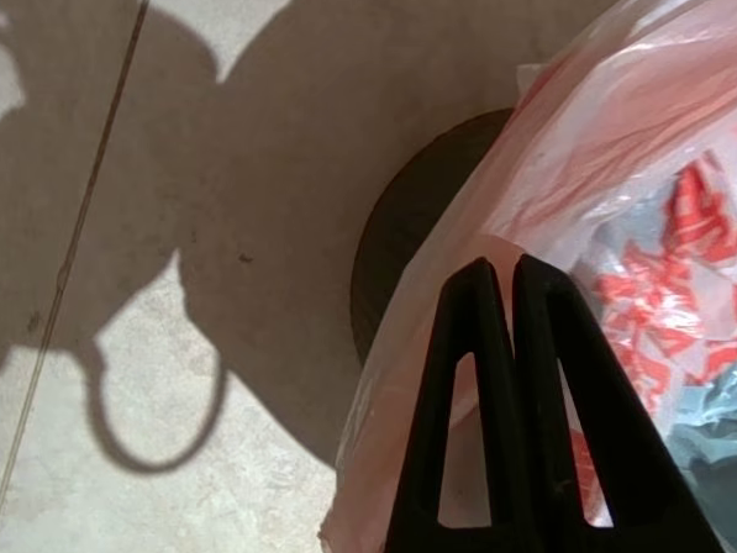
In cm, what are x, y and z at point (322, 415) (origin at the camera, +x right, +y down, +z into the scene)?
(-2.4, 7.2, 41.4)

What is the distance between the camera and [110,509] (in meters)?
0.40

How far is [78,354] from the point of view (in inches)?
15.32

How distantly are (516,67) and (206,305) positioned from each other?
7.61 inches

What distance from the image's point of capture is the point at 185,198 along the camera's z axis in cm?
38.5

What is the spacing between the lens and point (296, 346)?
0.41m

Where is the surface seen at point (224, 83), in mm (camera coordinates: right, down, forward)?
(-66, -87, 380)

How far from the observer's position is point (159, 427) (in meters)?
0.40

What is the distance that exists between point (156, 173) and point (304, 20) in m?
0.10

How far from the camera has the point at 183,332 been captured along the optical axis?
1.297 feet

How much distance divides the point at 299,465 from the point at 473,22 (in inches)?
9.40

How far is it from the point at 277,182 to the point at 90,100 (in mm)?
88

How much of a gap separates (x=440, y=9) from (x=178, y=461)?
256 millimetres

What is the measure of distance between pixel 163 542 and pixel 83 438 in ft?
0.22

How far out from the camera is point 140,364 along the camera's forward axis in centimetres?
39.5

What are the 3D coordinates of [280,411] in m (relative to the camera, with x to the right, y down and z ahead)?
(-0.044, 0.070, 0.410)

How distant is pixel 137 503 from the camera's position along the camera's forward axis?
1.329 ft

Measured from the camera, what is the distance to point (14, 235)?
14.80 inches
